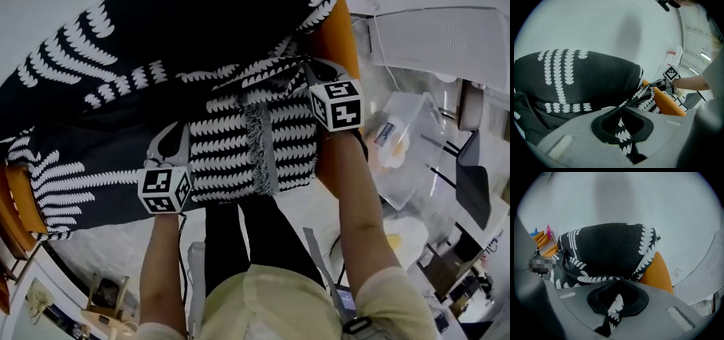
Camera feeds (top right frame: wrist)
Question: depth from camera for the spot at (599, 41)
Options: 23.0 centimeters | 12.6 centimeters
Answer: 23.0 centimeters

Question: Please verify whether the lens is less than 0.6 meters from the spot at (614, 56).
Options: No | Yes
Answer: Yes

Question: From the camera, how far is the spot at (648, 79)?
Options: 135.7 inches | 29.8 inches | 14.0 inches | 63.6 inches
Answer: 29.8 inches

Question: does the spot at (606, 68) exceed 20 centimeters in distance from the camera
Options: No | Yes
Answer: Yes

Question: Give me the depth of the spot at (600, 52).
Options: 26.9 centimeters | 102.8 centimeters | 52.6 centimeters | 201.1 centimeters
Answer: 26.9 centimeters

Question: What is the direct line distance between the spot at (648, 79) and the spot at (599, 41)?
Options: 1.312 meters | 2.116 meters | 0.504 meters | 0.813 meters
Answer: 0.813 meters

